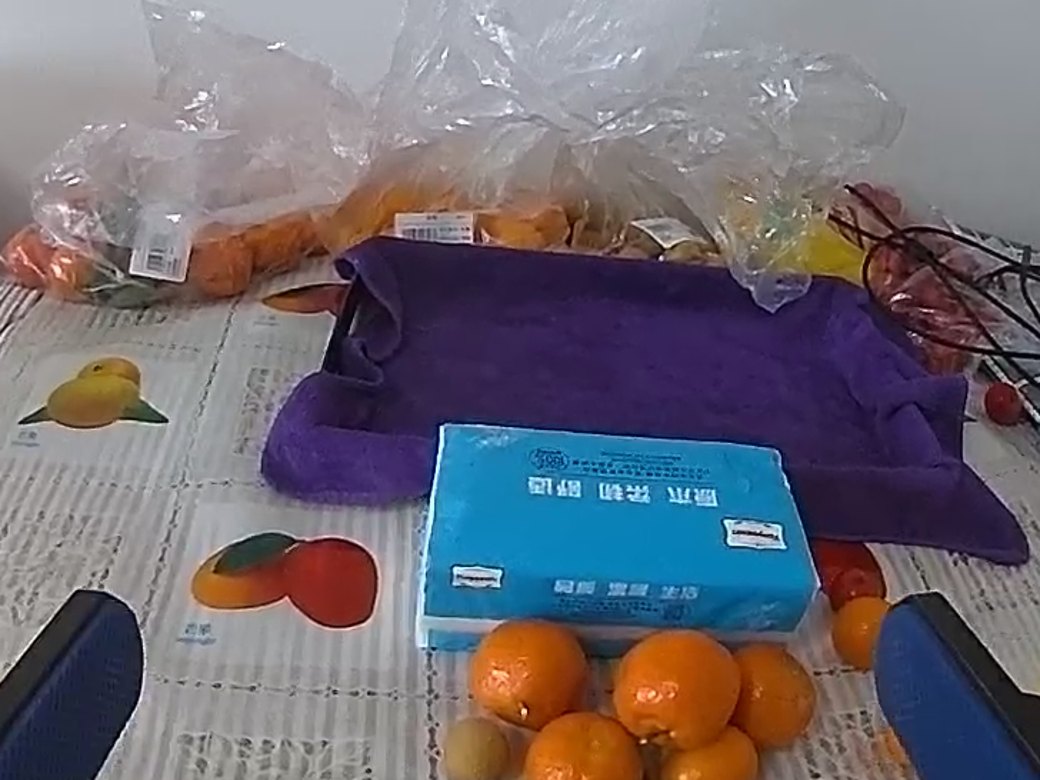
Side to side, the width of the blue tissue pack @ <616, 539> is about 9.1 centimeters.
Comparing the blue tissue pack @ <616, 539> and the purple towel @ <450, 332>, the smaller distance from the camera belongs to the blue tissue pack.
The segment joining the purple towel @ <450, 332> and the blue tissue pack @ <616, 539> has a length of 24.0 centimeters.
